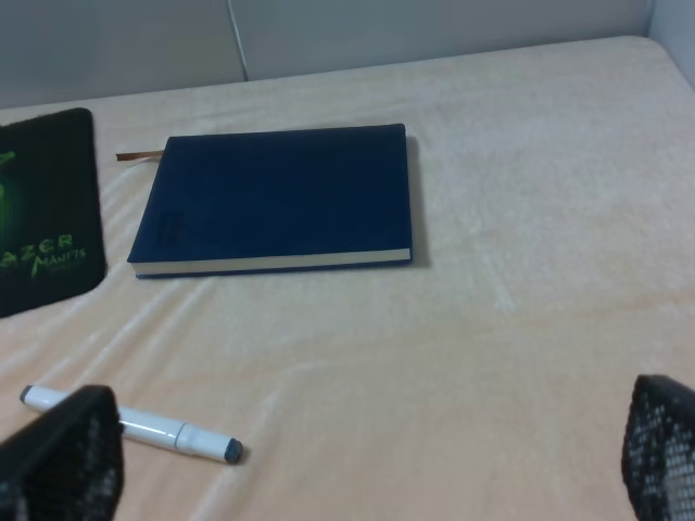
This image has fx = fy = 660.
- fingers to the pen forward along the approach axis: 22 centimetres
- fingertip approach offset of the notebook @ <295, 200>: 40 centimetres
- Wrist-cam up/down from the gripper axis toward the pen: Down
